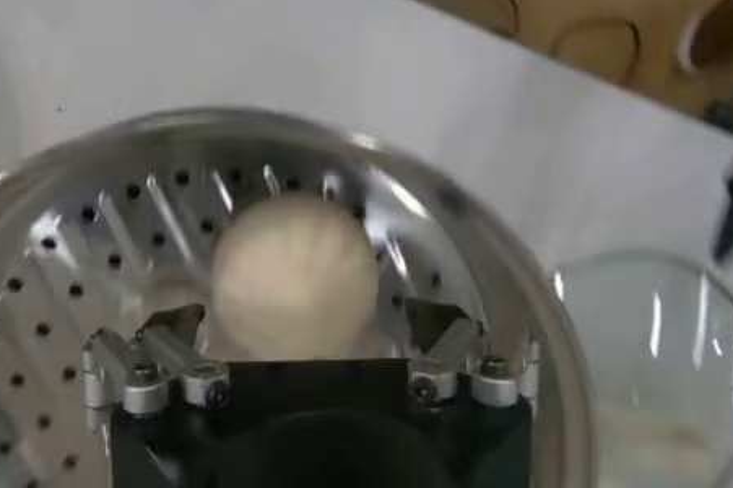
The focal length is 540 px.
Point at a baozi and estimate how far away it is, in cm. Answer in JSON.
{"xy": [291, 275], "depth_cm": 21.7}
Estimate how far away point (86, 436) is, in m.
0.265
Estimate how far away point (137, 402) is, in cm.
14.3
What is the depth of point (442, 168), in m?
0.420
